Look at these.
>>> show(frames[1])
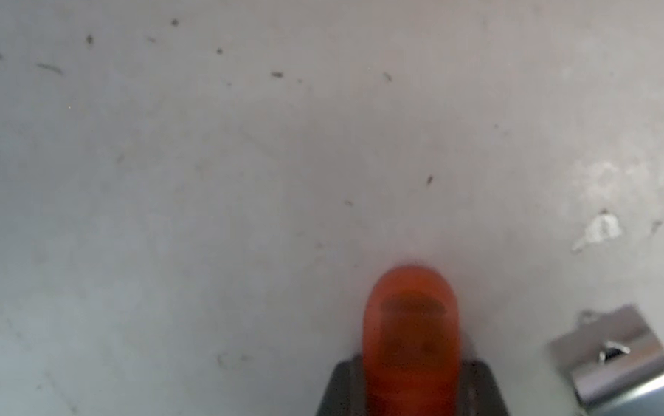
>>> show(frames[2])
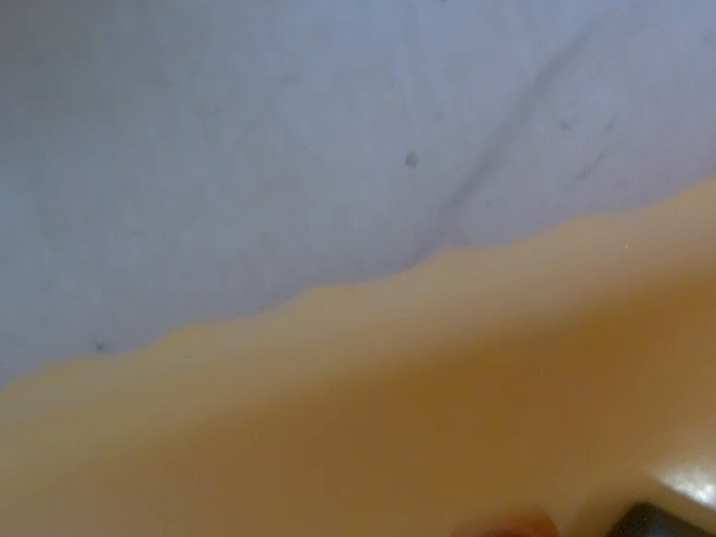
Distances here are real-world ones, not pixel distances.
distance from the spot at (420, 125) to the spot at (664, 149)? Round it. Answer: ~3 centimeters
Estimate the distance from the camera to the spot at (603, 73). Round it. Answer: ~7 centimeters
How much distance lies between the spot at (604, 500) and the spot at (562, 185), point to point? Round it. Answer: ~4 centimeters
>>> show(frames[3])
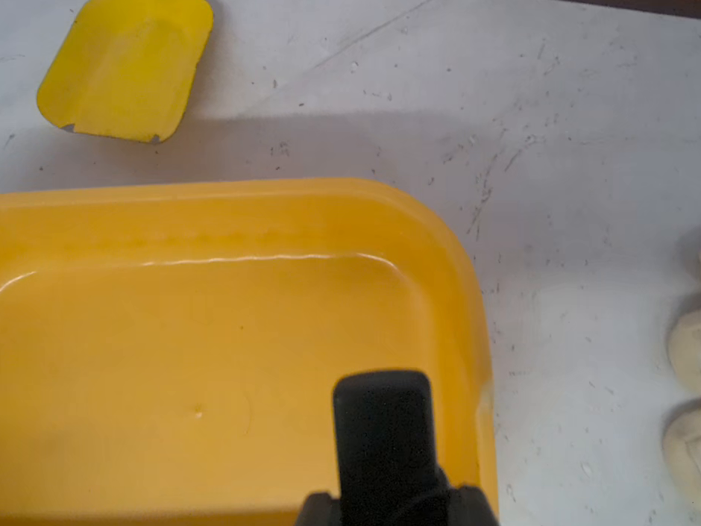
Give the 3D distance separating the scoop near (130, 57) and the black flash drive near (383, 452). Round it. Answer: ~25 centimeters
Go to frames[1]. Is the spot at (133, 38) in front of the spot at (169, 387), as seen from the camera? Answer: yes
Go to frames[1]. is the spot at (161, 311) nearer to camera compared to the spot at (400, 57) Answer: no
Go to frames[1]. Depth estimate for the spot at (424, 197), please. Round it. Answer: ~9 centimeters
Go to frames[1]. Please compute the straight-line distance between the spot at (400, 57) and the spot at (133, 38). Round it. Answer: ~4 centimeters
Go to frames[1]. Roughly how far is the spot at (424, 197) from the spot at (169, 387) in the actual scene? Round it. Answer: ~6 centimeters
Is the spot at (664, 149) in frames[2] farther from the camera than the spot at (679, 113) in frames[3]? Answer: no
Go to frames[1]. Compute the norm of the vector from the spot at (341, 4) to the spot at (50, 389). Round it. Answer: ~10 centimeters
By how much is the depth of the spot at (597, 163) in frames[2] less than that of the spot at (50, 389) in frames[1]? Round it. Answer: 4 centimeters
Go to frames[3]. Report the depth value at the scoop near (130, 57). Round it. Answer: ~27 centimeters
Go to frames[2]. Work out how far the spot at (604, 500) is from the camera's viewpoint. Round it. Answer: ~8 centimeters
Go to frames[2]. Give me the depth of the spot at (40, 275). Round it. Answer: ~9 centimeters
